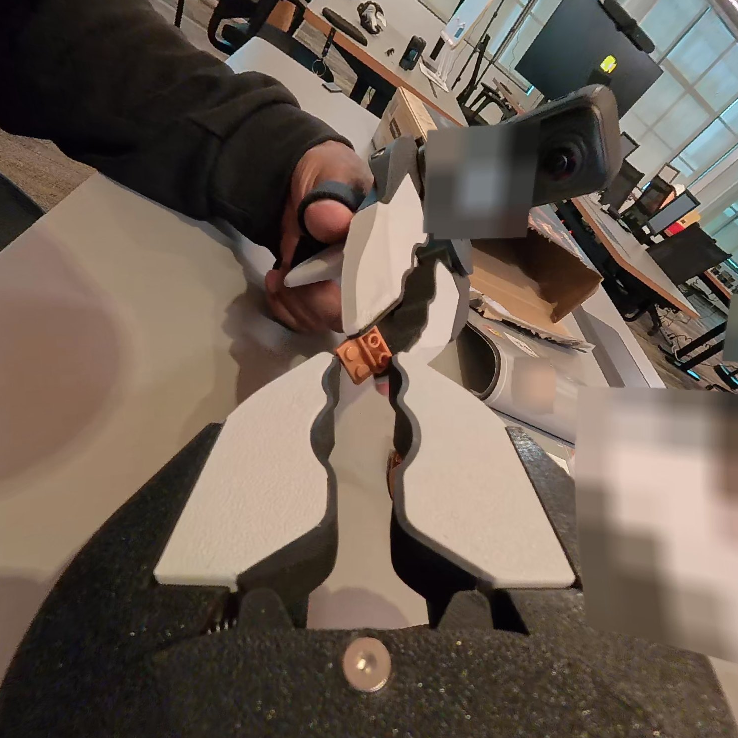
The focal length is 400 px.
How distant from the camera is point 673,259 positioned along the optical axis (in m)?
2.847

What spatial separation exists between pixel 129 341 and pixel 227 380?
5.1 cm

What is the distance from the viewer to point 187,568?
2.43 inches

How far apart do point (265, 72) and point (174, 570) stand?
0.664 metres

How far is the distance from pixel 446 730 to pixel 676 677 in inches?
1.29

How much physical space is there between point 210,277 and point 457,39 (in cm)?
221.7

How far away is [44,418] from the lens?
0.161 m

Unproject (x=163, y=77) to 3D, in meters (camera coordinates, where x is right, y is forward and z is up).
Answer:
(-0.131, 0.261, 0.182)

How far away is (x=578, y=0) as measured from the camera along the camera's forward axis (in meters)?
4.325

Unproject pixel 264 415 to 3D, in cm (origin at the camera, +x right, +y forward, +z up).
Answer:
(-2.6, 9.6, -1.2)

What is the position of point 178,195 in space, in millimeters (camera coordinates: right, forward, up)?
(-132, 281, 117)

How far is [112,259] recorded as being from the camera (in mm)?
229

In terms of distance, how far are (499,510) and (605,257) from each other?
2759 mm

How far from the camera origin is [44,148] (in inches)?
53.78

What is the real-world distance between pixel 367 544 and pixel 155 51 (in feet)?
1.062

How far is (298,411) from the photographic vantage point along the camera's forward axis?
0.098m

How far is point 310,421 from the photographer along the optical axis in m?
0.095

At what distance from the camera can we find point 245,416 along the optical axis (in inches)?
3.76

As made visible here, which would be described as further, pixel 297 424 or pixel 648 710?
pixel 297 424

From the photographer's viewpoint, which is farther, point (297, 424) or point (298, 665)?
point (297, 424)
